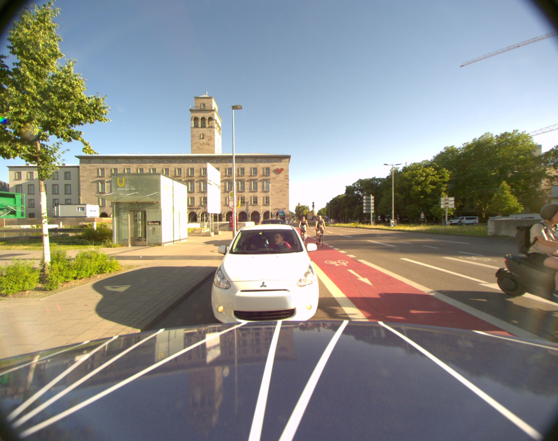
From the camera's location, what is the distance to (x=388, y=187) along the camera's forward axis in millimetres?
68890

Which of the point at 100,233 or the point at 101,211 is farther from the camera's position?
the point at 101,211

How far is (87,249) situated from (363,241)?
55.0 ft

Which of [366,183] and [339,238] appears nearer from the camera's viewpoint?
[339,238]

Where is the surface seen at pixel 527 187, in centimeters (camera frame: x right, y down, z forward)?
(6225, -897, 4928)

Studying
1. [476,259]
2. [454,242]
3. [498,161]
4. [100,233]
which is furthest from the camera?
[498,161]

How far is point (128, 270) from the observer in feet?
21.1

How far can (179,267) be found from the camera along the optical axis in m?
6.83

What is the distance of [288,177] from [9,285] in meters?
54.5

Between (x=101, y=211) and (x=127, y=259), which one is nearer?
(x=127, y=259)

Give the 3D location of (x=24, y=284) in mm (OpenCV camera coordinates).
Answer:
(-5310, 1274, 4070)

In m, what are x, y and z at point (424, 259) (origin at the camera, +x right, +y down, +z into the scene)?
(5.63, 1.44, 7.63)

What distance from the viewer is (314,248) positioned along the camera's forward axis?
11184 mm

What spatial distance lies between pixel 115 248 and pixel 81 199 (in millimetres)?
69936

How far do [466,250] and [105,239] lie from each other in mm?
22175

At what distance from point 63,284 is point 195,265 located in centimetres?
321

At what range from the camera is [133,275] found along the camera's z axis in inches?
231

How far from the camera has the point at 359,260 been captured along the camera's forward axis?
309 inches

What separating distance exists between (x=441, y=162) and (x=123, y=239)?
86.1 metres

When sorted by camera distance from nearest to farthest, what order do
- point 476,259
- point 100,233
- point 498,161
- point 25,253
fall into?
point 476,259 → point 25,253 → point 100,233 → point 498,161

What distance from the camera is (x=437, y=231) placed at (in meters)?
16.5

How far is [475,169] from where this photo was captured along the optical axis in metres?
51.7

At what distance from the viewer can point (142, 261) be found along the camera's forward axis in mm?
7713
